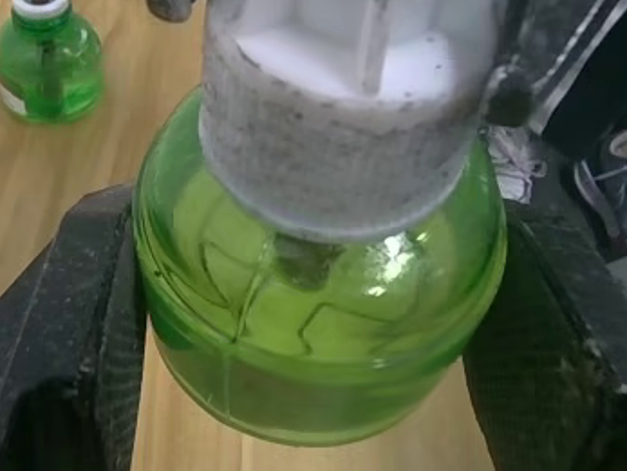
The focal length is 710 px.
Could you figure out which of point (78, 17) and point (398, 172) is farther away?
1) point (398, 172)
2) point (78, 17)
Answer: 2
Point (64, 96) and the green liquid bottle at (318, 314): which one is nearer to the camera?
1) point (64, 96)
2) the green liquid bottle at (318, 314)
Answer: 2
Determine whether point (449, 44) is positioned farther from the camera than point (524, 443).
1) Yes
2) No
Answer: 2
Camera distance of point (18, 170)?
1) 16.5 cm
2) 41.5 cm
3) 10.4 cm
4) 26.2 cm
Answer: 4
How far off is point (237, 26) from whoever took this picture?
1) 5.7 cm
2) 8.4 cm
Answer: 1
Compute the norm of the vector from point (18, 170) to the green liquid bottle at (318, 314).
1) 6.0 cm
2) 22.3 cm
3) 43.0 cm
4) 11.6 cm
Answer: 2
